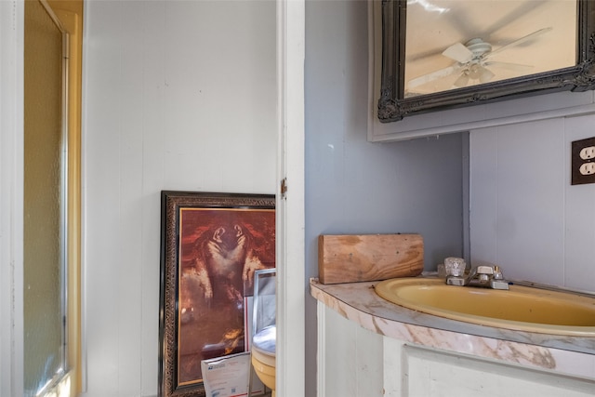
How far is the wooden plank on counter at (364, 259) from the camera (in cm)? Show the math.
Endpoints: (317, 259), (424, 256)
Actual span ≈ 29.9 cm
Span in pixels = √((424 − 317)² + (259 − 256)²) = 107 px
Focal length ≈ 320 px
Depth = focal length × actual span ÷ span in pixels = 320 × 29.9 ÷ 107 = 89.4 cm
